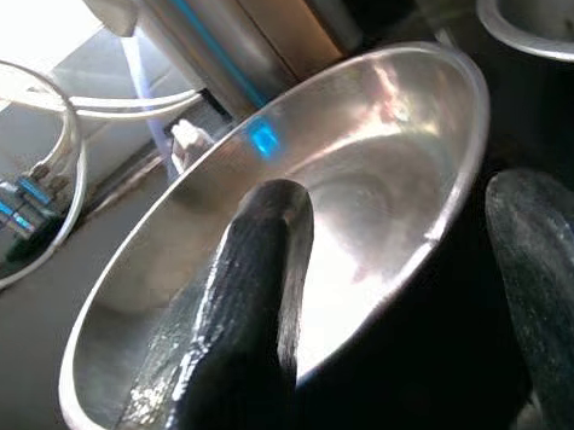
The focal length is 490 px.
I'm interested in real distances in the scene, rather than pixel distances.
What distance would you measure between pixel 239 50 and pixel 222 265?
0.818 ft

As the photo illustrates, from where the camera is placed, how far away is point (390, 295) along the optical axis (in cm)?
9.9

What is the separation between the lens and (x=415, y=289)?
0.101 meters

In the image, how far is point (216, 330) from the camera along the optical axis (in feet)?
0.197

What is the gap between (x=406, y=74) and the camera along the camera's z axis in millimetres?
184

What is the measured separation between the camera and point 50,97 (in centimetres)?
43.8

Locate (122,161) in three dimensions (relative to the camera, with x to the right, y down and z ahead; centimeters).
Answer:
(-17.9, -5.9, 54.0)

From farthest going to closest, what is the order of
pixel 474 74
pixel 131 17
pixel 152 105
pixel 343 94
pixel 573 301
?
1. pixel 152 105
2. pixel 131 17
3. pixel 343 94
4. pixel 474 74
5. pixel 573 301

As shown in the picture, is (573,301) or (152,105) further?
(152,105)

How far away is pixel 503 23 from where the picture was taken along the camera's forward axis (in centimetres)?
15.0

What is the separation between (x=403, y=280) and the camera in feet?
0.328

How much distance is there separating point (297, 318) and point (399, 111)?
14.2 centimetres

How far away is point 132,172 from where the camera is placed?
0.509 meters

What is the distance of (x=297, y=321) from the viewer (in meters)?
0.074

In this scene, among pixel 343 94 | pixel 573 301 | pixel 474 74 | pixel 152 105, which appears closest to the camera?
pixel 573 301

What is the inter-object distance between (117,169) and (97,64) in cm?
11.1

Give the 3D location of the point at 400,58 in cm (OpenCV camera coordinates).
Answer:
(4.5, -6.2, 18.5)

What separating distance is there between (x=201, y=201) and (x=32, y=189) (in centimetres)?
17.0

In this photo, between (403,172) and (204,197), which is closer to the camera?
(403,172)

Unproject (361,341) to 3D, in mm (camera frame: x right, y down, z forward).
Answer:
(16, 26, 101)

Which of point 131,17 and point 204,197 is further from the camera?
point 131,17

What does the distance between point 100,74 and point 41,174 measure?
0.606 feet

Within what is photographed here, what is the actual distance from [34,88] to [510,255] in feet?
1.471
